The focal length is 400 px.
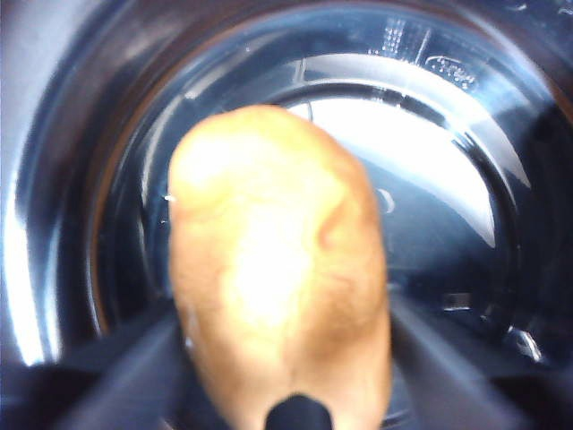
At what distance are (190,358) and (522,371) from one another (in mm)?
70

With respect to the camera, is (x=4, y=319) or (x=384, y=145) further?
(x=384, y=145)

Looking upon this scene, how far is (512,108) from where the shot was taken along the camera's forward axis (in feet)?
0.51

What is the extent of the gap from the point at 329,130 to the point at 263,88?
0.03m

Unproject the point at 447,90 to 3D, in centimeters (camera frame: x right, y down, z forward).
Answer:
(6.0, -4.9, 16.0)

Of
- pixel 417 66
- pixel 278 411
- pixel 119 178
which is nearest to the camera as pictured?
pixel 278 411

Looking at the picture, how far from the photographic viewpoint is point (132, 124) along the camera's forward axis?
0.13 meters

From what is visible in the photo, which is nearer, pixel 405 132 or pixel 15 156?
pixel 15 156

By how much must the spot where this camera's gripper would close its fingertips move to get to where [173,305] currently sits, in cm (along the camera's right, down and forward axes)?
(-3.1, -0.2, -2.8)

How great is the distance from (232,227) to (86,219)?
0.06m

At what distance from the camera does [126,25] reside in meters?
0.11

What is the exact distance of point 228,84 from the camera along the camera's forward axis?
0.487ft

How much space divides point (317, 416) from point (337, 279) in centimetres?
2.9

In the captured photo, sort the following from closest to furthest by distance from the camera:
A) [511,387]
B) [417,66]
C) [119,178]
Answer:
1. [511,387]
2. [119,178]
3. [417,66]

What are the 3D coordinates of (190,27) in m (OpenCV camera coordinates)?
(-0.031, -0.056, 0.122)

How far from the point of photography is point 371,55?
155 millimetres

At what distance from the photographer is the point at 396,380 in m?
0.10

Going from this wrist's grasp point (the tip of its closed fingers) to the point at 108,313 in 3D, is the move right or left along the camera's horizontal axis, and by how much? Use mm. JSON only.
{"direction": "left", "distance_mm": 56}

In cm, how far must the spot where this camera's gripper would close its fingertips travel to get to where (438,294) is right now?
7.0

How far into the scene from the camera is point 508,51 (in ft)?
0.47

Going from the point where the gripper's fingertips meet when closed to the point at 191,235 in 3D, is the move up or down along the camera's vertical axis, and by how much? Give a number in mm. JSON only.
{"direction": "up", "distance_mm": 21}

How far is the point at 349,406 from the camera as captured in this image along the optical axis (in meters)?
0.09

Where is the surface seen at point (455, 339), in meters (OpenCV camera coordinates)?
(0.038, 0.029, 0.094)

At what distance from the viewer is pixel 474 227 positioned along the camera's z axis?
168 millimetres

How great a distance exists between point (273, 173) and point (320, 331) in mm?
36

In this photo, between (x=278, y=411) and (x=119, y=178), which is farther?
(x=119, y=178)
